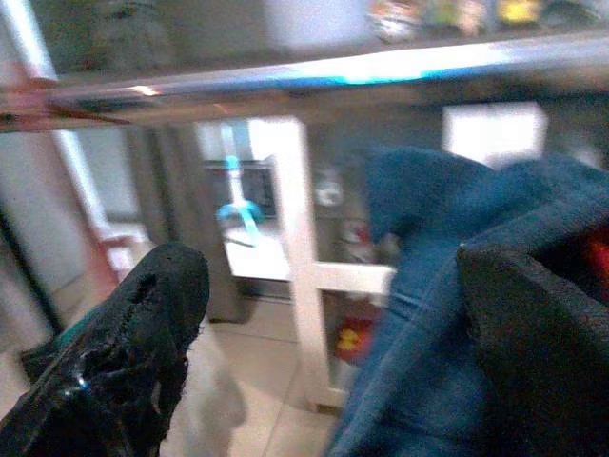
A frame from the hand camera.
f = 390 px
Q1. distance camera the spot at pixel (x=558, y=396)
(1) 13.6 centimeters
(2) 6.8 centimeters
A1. (2) 6.8 centimeters

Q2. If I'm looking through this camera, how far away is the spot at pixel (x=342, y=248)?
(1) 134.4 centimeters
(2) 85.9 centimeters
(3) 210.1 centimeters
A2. (2) 85.9 centimeters

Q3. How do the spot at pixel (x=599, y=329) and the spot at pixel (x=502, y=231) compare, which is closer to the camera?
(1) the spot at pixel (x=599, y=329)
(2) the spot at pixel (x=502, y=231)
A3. (1) the spot at pixel (x=599, y=329)

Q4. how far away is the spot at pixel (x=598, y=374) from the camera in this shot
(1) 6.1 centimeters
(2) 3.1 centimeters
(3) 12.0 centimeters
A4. (1) 6.1 centimeters

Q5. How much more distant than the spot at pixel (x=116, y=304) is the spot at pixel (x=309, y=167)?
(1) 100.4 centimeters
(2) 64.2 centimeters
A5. (2) 64.2 centimeters

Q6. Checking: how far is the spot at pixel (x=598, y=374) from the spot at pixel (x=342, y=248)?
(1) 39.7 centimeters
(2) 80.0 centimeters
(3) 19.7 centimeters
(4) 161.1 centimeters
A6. (2) 80.0 centimeters

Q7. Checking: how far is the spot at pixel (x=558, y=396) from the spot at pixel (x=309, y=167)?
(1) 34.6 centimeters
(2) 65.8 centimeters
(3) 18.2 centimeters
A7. (2) 65.8 centimeters

